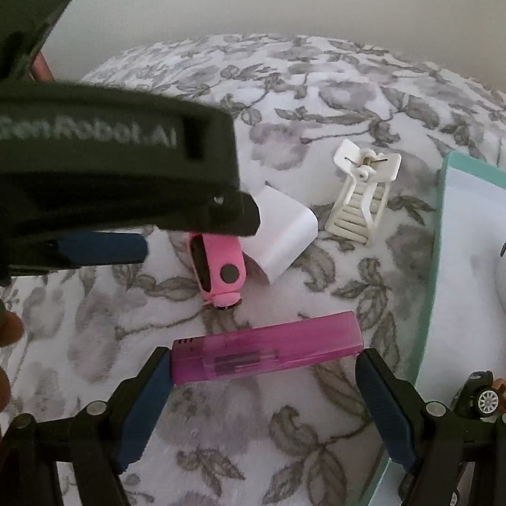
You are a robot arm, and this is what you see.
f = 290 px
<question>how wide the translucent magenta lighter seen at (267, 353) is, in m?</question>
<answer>0.019 m</answer>
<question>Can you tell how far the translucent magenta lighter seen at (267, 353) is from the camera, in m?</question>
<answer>0.112 m</answer>
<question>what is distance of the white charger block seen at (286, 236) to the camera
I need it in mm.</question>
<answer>144 mm</answer>
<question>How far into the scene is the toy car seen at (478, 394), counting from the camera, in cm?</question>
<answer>8.6 cm</answer>
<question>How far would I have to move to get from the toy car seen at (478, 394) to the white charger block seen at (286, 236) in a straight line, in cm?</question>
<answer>11.9 cm</answer>
